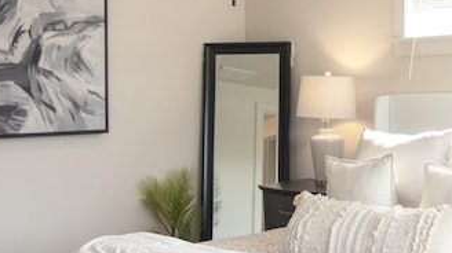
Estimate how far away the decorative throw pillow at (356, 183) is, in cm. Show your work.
Opposite edges: (325, 182), (394, 182)
Physical size ≈ 30.9 cm
Size in pixels = 394 - 325 = 69 px
Focal length ≈ 730 px
Distance = focal length × physical size / size in pixels = 730 × 30.9 / 69 = 326.9 cm
